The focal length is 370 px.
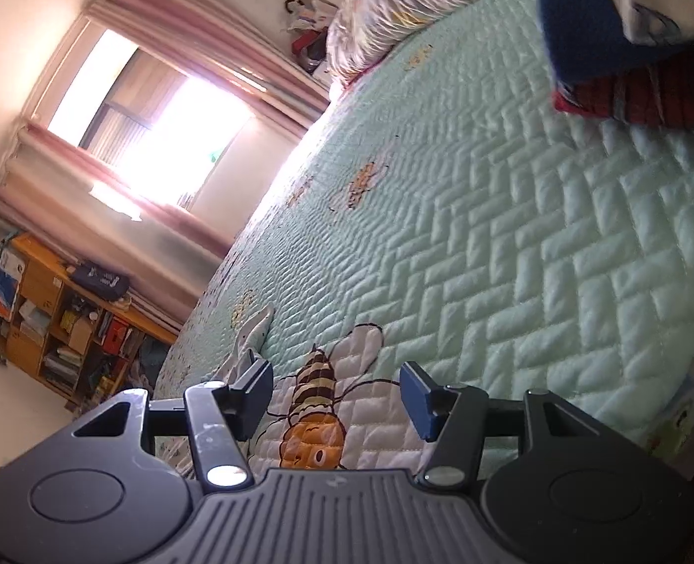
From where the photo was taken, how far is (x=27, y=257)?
186.5cm

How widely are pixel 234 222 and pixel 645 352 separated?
8.673 ft

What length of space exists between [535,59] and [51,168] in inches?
118.68

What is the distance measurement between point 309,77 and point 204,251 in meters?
1.378

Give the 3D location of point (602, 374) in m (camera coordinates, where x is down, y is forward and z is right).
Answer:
(0.030, 0.096, 0.083)

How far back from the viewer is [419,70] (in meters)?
0.527

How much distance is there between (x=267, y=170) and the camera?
8.202ft

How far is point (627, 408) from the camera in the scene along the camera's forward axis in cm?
8.3

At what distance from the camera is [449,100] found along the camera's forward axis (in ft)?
1.100

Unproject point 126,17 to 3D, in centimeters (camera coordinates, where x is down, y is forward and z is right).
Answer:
(-187.5, 177.1, -154.7)

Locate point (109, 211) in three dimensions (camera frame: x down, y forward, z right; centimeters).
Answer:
(-49.9, 222.7, -169.3)

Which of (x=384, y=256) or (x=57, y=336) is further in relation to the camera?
(x=57, y=336)

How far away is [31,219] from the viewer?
2.028 metres

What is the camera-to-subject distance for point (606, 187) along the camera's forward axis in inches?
5.03

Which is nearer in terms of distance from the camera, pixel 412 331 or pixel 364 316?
pixel 412 331

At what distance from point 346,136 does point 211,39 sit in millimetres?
2090

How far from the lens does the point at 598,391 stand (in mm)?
95

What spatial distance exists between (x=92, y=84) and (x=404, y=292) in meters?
3.348

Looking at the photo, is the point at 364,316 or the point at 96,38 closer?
the point at 364,316

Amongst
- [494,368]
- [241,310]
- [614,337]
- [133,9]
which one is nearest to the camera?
[614,337]

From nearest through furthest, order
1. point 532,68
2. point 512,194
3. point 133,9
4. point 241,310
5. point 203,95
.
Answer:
point 512,194 < point 532,68 < point 241,310 < point 133,9 < point 203,95

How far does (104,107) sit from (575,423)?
12.513ft

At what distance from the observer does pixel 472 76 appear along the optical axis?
0.315 meters
